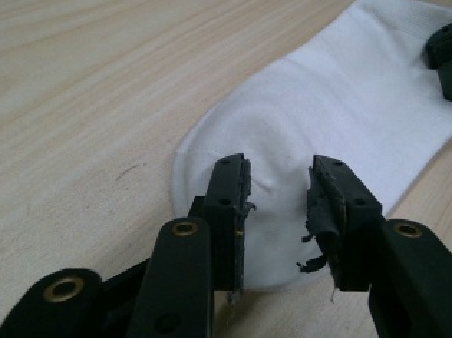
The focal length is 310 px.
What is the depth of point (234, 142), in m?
0.104
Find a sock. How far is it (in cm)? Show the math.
Position in the image: (345, 102)
Opposite edges: (276, 62), (401, 195)
Span in pixels = √((401 − 276)² + (195 − 62)²) = 183 px
Physical span ≈ 7.9 cm
Depth = focal length × physical span ÷ span in pixels = 310 × 7.9 ÷ 183 = 13.4 cm
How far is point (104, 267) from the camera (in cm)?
9.7
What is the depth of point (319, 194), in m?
0.088
